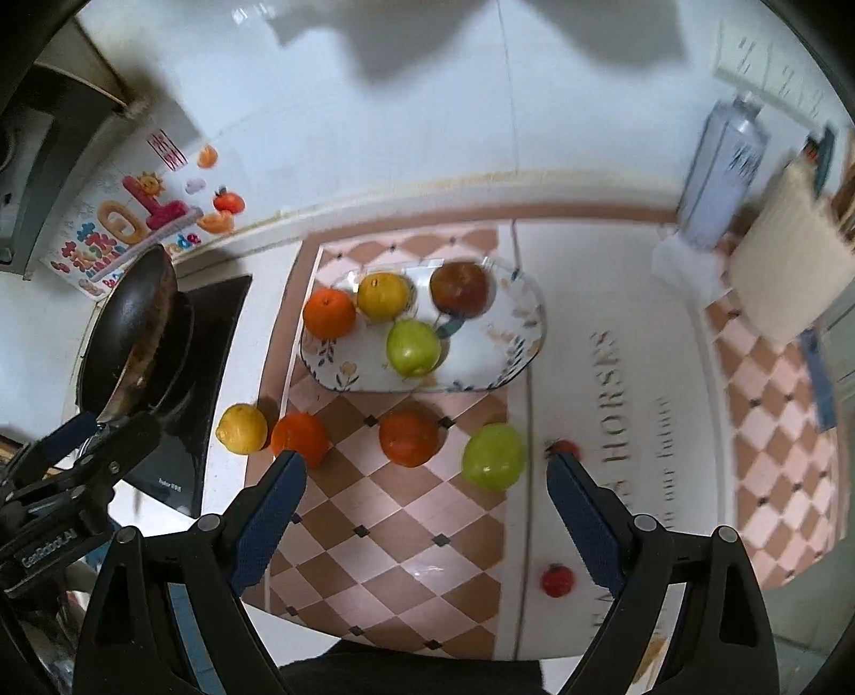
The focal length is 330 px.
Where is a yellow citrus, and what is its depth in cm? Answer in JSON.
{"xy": [382, 295], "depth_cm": 34.4}
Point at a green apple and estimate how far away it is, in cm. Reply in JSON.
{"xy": [412, 348], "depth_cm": 31.3}
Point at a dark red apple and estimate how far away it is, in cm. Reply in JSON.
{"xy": [459, 288], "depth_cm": 32.1}
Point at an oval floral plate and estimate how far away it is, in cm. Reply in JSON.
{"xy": [496, 352], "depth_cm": 34.0}
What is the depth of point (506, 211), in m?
0.42
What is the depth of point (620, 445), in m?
0.28
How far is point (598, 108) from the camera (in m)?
0.26
